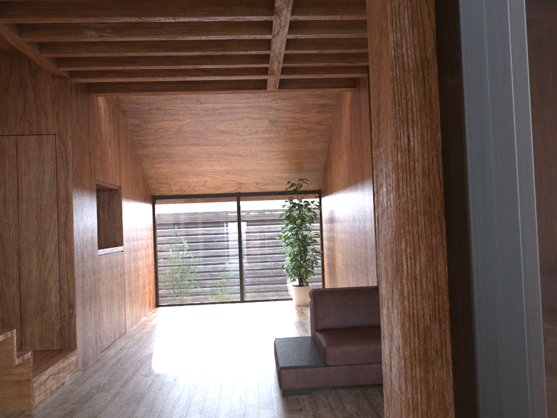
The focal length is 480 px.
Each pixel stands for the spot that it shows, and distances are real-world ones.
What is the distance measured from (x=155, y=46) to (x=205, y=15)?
2.25 feet

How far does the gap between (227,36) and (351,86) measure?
5.35ft

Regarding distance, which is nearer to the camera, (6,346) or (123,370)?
(6,346)

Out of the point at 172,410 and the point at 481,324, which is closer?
the point at 481,324

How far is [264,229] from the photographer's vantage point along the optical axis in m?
6.88

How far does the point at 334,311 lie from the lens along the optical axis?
11.5ft

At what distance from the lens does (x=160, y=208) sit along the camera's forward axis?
679cm

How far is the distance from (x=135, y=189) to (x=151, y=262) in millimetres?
1217

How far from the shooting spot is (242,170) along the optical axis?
21.1 ft

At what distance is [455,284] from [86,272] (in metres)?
3.96

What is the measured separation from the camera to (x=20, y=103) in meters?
3.76

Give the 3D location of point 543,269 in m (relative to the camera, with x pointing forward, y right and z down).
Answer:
(0.42, 0.22, 0.05)

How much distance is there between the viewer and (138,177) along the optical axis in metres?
5.97

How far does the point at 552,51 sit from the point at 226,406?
9.42ft

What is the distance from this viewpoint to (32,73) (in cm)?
377

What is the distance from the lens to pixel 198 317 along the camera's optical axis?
584cm

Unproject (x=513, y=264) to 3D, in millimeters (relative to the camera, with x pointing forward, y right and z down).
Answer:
(465, 219, 51)

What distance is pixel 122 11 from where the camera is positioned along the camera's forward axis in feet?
9.07

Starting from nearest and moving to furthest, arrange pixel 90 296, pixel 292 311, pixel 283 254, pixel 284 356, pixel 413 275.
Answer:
pixel 413 275
pixel 284 356
pixel 90 296
pixel 292 311
pixel 283 254

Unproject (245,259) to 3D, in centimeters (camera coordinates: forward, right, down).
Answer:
(685, -58, 68)

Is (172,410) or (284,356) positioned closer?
(172,410)

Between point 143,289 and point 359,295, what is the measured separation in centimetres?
341

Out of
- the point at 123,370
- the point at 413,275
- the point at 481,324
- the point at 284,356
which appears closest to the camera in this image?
the point at 481,324
